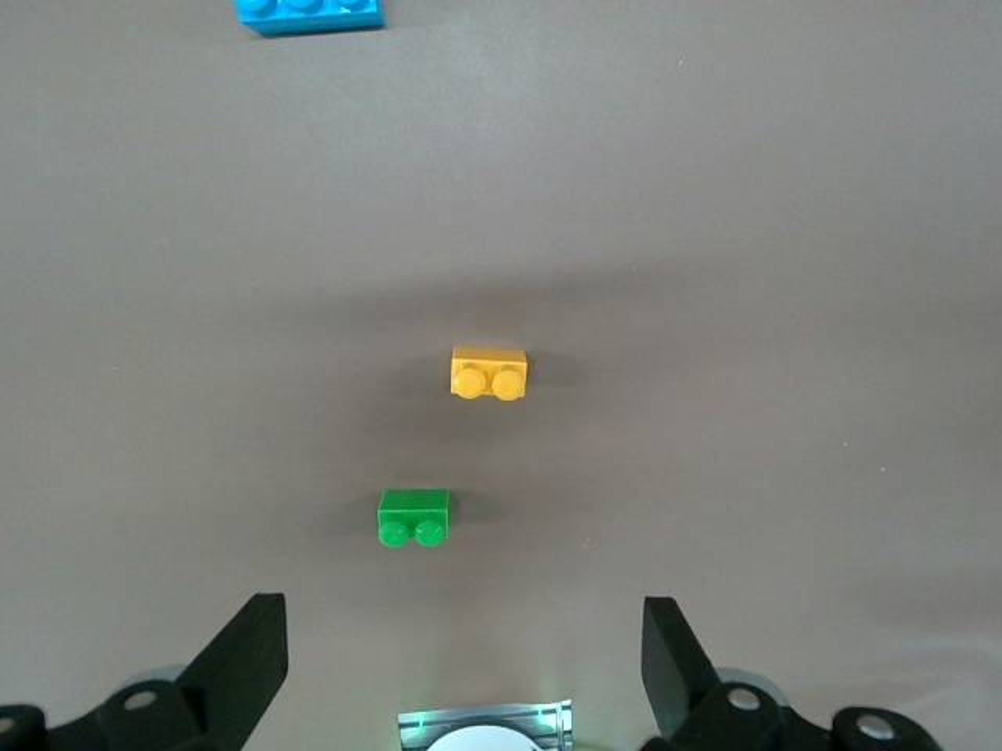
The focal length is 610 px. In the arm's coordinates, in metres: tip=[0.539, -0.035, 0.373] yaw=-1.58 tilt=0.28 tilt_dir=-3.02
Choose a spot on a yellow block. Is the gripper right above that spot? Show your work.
Yellow block: at (481, 371)
Going straight down, the gripper lands at: (474, 295)
Error right in the picture ≈ 0.003 m
Error up in the picture ≈ -0.051 m
Picture right, in the arm's axes = (cos(yaw), sin(yaw)) = (cos(-1.58), sin(-1.58)) = (-0.009, -1.000)
Picture up, in the arm's axes = (-sin(yaw), cos(yaw)) = (1.000, -0.009)
Move = error right × picture right + error up × picture up = 0.003 × (-0.009, -1.000) + (-0.051) × (1.000, -0.009) = (-0.051, -0.003) m
Goal = tip + move = (0.539, -0.035) + (-0.051, -0.003) = (0.488, -0.038) m
Distance to move = √((-0.051)² + (-0.003)²) = 0.051 m
Lined up (within 0.02 m)? 0.051 ≥ 0.02, so no
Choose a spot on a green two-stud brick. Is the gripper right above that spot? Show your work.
Green two-stud brick: at (409, 515)
Going straight down, the gripper lands at: (474, 295)
Error right in the picture ≈ -0.066 m
Error up in the picture ≈ -0.189 m
Picture right, in the arm's axes = (cos(yaw), sin(yaw)) = (cos(-1.58), sin(-1.58)) = (-0.009, -1.000)
Picture up, in the arm's axes = (-sin(yaw), cos(yaw)) = (1.000, -0.009)
Move = error right × picture right + error up × picture up = -0.066 × (-0.009, -1.000) + (-0.189) × (1.000, -0.009) = (-0.188, 0.068) m
Goal = tip + move = (0.539, -0.035) + (-0.188, 0.068) = (0.351, 0.033) m
Distance to move = √((-0.188)² + 0.068²) = 0.200 m
Lined up (within 0.02 m)? 0.200 ≥ 0.02, so no
